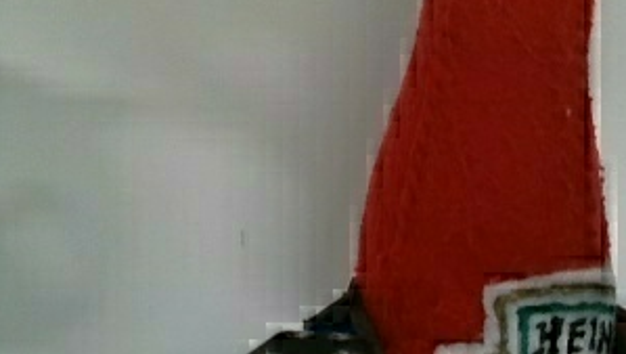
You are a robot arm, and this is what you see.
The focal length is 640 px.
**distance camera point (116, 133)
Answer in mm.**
About 233 mm.

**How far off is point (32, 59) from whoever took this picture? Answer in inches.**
It's roughly 9.3 in from the lens.

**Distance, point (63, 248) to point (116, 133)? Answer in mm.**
I get 44 mm.

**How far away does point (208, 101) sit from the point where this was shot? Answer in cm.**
That's 23.2 cm.

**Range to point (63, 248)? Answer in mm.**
231 mm from the camera.

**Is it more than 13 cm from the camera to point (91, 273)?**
yes

